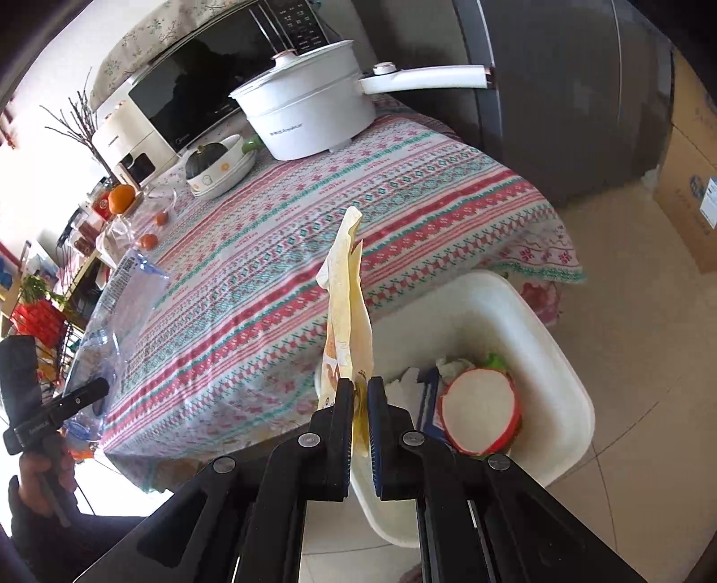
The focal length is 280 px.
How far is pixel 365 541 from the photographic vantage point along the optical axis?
38.2 centimetres

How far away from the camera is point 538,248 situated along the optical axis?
252mm

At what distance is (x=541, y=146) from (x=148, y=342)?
30.66 inches

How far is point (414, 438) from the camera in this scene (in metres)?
0.077

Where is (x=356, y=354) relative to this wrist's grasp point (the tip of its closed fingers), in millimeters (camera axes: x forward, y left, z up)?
(2, 3, 18)

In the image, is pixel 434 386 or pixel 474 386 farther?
pixel 434 386

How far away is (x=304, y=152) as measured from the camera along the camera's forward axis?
0.396 metres

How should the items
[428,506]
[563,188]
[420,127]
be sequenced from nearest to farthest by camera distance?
1. [428,506]
2. [420,127]
3. [563,188]

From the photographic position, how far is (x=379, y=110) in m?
0.452

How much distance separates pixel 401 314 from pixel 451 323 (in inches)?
3.41

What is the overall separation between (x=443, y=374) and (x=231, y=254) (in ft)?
1.168

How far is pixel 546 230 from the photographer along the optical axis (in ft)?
0.782

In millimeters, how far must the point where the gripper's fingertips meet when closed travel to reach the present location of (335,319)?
39

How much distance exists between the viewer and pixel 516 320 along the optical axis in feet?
0.824

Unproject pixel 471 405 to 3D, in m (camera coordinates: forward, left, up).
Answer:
(0.324, -0.143, -0.116)

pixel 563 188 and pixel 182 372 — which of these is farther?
pixel 563 188

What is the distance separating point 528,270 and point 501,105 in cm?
28.4

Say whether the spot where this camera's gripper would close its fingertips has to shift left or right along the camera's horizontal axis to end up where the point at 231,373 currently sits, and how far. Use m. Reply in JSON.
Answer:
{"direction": "left", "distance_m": 0.130}

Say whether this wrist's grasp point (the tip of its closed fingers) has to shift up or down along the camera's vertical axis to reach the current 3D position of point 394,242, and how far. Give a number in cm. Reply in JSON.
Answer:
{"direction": "up", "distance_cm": 10.6}

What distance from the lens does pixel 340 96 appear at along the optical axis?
0.326 metres

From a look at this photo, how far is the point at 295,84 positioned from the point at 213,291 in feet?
1.051

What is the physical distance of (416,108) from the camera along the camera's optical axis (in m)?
0.598

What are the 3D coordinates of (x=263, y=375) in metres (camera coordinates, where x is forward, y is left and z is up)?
(0.247, 0.092, -0.056)

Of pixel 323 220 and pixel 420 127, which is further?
pixel 420 127

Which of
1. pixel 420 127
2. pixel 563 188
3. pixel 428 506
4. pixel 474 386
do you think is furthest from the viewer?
pixel 563 188

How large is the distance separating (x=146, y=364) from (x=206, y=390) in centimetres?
16.9

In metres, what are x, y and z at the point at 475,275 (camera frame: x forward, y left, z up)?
(0.259, -0.115, 0.040)
